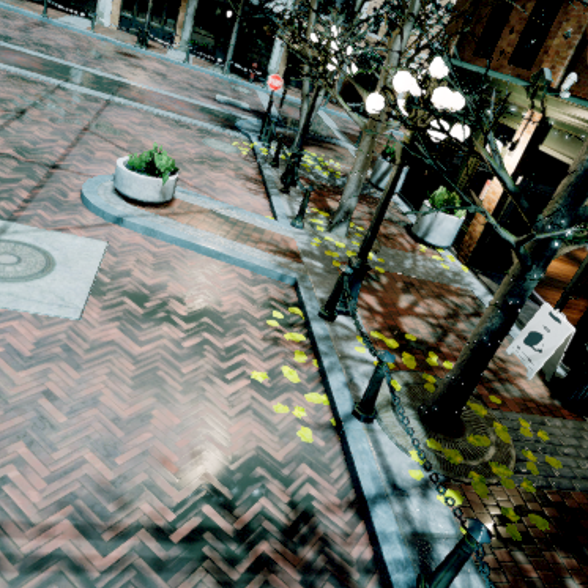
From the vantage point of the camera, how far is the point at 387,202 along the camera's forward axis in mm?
6848

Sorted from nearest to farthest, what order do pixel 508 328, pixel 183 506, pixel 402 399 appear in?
pixel 183 506 → pixel 508 328 → pixel 402 399

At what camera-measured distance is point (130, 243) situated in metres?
7.82

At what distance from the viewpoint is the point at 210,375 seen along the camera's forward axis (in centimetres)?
573

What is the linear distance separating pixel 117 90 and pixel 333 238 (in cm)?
1009

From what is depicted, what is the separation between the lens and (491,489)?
5.30 m

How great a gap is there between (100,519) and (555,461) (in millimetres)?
5098

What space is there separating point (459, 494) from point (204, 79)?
22.6 meters

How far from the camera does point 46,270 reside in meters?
6.52

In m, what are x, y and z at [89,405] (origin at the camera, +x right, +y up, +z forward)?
(-1.92, -1.05, 4.85)

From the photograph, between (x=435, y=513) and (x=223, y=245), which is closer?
(x=435, y=513)

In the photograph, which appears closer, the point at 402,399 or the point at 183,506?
the point at 183,506

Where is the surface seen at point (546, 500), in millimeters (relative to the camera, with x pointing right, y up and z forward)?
(2774, -2263, 5410)

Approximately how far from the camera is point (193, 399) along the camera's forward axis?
210 inches

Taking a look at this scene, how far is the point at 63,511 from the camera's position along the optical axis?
12.8 feet

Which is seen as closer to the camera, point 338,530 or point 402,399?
point 338,530

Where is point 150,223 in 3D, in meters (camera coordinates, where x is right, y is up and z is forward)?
(-2.30, 1.15, 8.29)

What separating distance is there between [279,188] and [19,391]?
840cm

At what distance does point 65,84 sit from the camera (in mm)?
14763

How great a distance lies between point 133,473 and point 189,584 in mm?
1065

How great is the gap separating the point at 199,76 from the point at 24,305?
20701 millimetres

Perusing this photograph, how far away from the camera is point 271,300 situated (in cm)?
763

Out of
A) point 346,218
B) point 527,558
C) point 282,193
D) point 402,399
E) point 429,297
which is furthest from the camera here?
point 282,193
